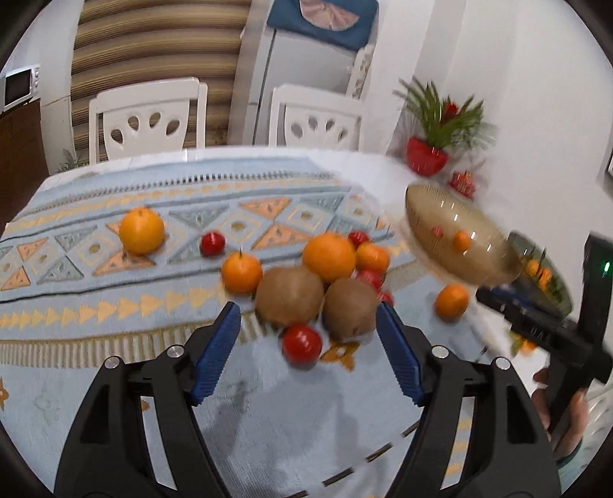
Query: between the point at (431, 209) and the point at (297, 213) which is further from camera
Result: the point at (431, 209)
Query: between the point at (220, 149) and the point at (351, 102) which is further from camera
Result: the point at (351, 102)
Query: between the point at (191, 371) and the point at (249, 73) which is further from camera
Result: the point at (249, 73)
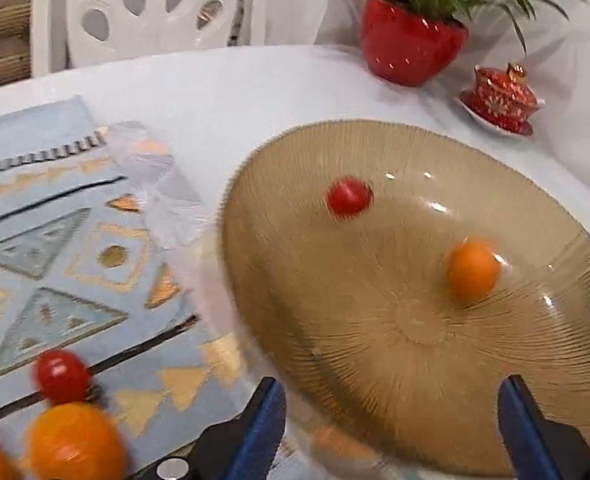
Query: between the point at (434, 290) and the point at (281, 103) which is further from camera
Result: the point at (281, 103)
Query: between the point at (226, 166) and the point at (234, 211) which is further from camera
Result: the point at (226, 166)
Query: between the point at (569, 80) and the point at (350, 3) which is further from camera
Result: the point at (350, 3)
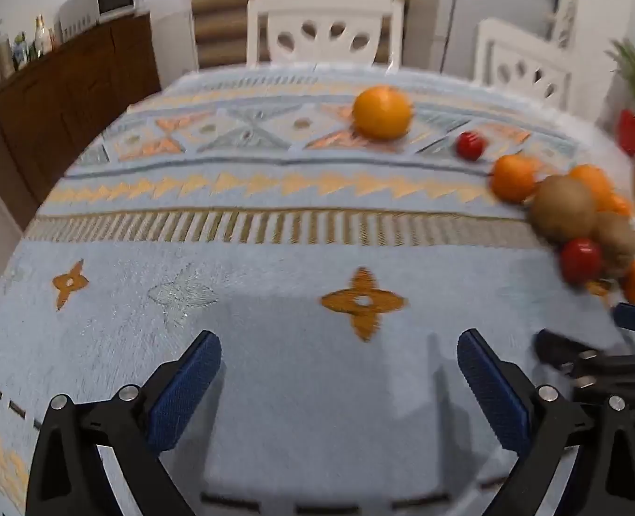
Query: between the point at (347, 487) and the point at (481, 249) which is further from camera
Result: the point at (481, 249)
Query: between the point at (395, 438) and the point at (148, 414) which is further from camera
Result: the point at (395, 438)
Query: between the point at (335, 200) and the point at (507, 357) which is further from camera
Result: the point at (335, 200)
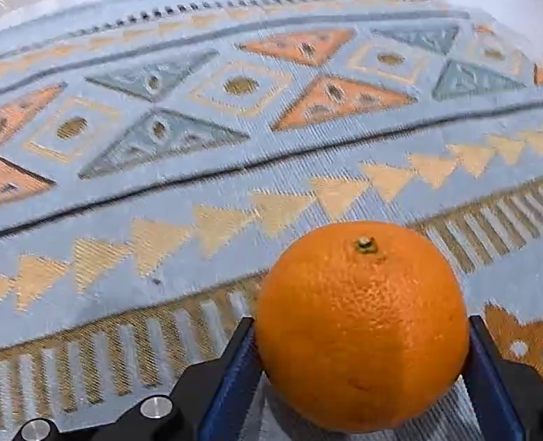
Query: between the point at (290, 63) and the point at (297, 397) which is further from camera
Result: the point at (290, 63)
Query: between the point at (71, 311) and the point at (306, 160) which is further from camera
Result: the point at (306, 160)
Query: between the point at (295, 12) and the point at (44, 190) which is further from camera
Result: the point at (295, 12)
